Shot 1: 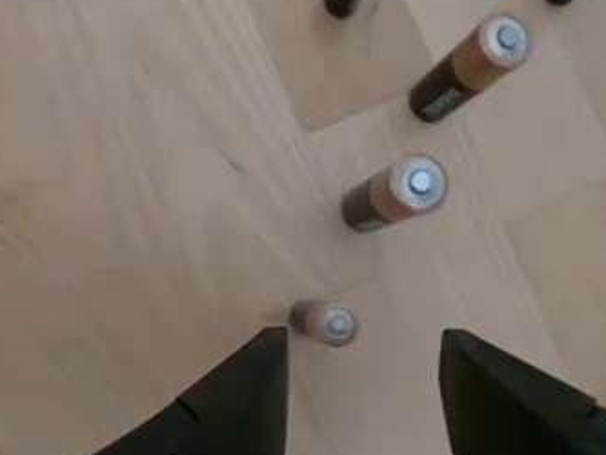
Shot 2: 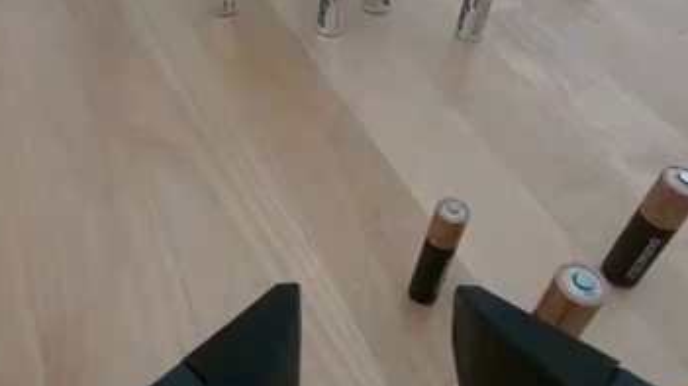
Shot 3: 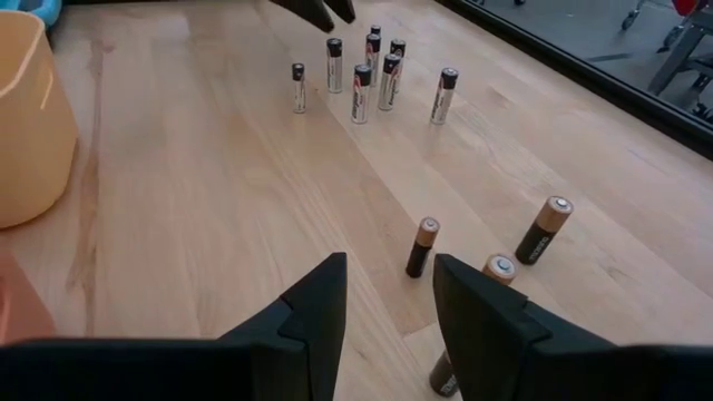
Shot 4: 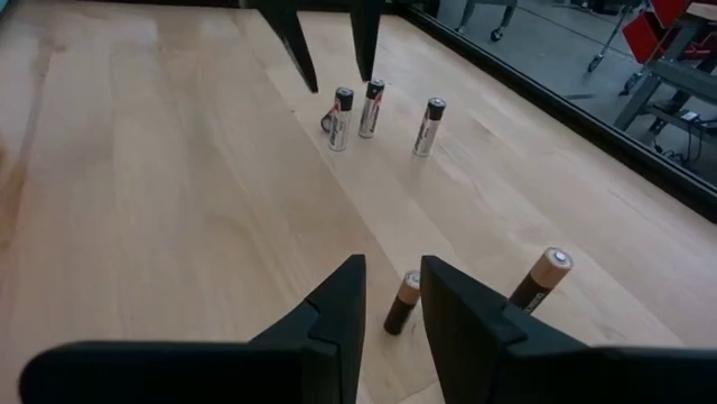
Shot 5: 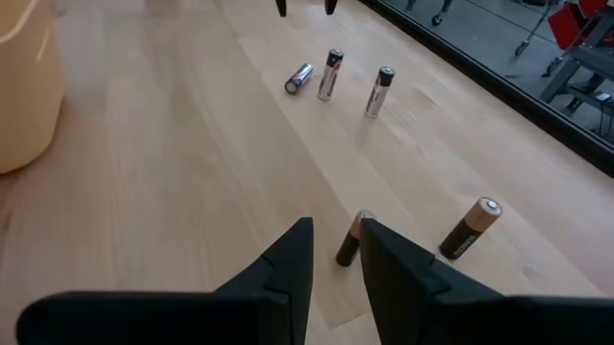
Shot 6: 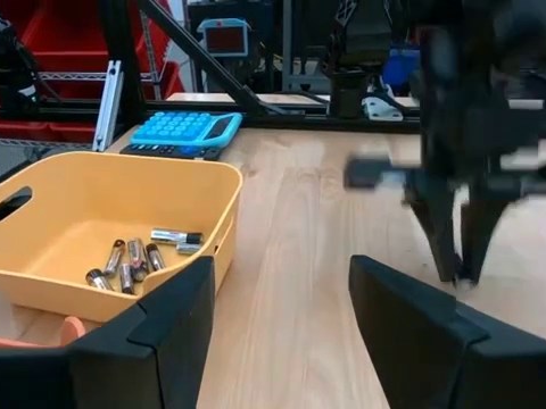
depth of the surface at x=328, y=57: 21.0 inches
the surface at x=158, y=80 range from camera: 54.6 inches
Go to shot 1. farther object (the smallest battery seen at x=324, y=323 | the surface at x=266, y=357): the smallest battery seen at x=324, y=323
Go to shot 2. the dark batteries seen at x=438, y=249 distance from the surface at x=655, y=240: 2.9 inches
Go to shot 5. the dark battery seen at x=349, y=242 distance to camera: 6.6 inches
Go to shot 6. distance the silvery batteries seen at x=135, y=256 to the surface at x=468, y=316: 11.4 inches
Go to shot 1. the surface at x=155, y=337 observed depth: 6.3 inches
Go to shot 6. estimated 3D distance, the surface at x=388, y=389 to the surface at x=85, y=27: 59.0 inches
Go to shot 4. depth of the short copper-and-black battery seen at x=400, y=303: 6.5 inches
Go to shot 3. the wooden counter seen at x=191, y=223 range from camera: 8.8 inches
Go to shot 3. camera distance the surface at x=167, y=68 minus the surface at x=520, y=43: -4.2 inches
